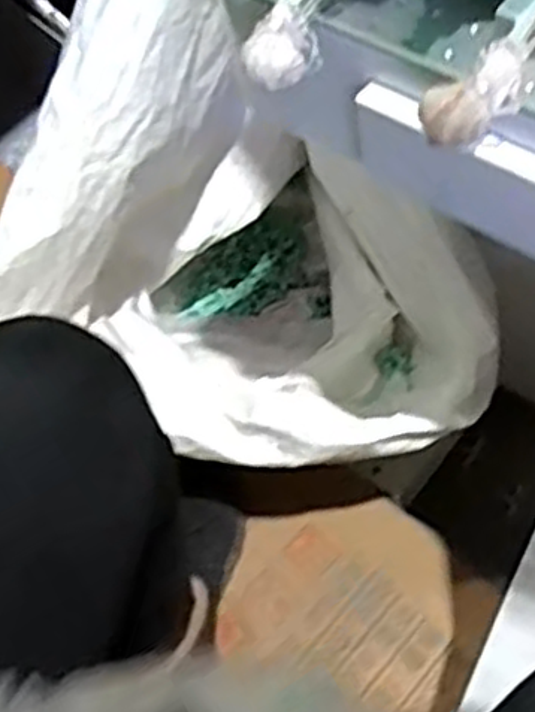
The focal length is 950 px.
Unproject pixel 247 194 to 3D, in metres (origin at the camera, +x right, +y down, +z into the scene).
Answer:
(-0.022, -0.185, 1.078)

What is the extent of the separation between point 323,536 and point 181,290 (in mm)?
412

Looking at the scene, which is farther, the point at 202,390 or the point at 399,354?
the point at 399,354

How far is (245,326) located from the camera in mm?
1153

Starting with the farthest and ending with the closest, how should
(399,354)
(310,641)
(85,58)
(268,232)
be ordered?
(268,232) → (399,354) → (310,641) → (85,58)

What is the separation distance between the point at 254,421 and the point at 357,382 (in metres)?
0.225

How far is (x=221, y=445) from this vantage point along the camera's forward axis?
79.7 cm

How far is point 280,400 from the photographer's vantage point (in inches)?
31.37

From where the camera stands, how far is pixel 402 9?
502mm

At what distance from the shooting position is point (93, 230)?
2.718ft

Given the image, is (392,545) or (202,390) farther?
(392,545)

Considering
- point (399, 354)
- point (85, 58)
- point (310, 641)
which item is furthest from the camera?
point (399, 354)

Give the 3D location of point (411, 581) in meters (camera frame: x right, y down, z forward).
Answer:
(0.137, 0.211, 0.906)

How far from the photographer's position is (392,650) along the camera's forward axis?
87.6 cm

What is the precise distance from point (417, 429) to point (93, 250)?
1.053ft

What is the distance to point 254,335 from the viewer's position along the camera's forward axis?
1130mm

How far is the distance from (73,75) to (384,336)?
16.00 inches

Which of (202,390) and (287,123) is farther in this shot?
(287,123)

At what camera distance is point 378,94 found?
1.717 feet

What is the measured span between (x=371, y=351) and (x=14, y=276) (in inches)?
14.38

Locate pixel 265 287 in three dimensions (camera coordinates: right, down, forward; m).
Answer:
(-0.001, -0.090, 1.231)

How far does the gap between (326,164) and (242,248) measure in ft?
1.007

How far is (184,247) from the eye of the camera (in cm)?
107.9
